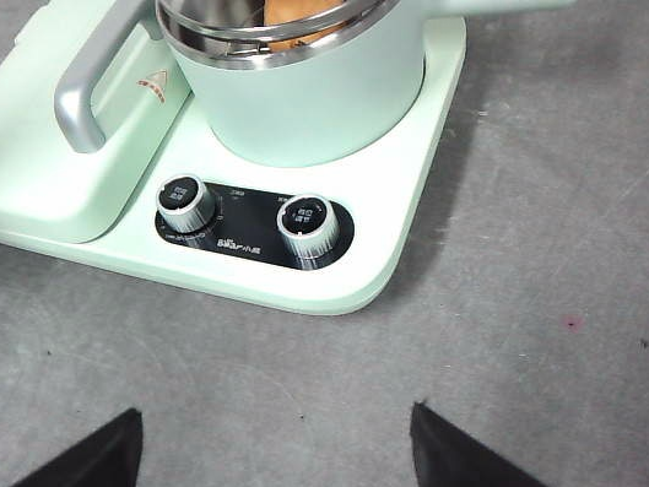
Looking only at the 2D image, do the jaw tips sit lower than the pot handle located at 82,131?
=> Yes
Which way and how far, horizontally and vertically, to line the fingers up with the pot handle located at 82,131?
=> 12.2 centimetres to the left, then 4.0 centimetres up
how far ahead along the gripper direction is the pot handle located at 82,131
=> About 26.4 centimetres
